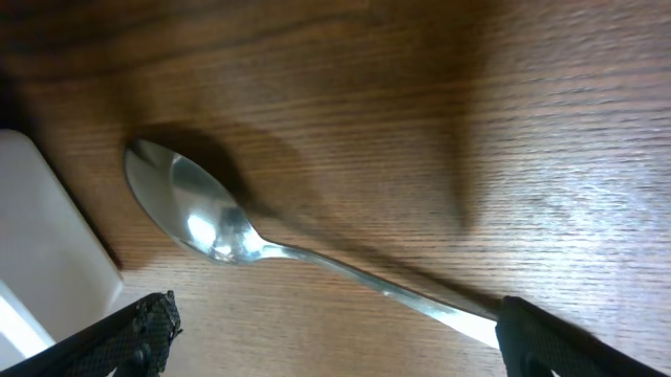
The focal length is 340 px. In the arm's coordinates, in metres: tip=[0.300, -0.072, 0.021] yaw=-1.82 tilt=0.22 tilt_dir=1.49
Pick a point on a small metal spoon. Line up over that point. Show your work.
Small metal spoon: pixel (185, 199)
Spot straight below the gripper: (352, 243)
Gap right in the image ~ -0.060 m
Gap up in the image ~ 0.015 m
Image right, in the arm's axes = (cos(yaw), sin(yaw)) = (cos(-1.82), sin(-1.82)) = (-0.247, -0.969)
Image up, in the arm's axes = (-sin(yaw), cos(yaw)) = (0.969, -0.247)
Move = gap right * image right + gap up * image up = -0.060 * (-0.247, -0.969) + 0.015 * (0.969, -0.247) = (0.029, 0.054) m
Target = tip + move = (0.300, -0.072) + (0.029, 0.054) = (0.329, -0.018) m
Distance to move = sqrt(0.029**2 + 0.054**2) = 0.061 m
Lined up before moving (within 0.02 m)? 0.061 >= 0.02, so no
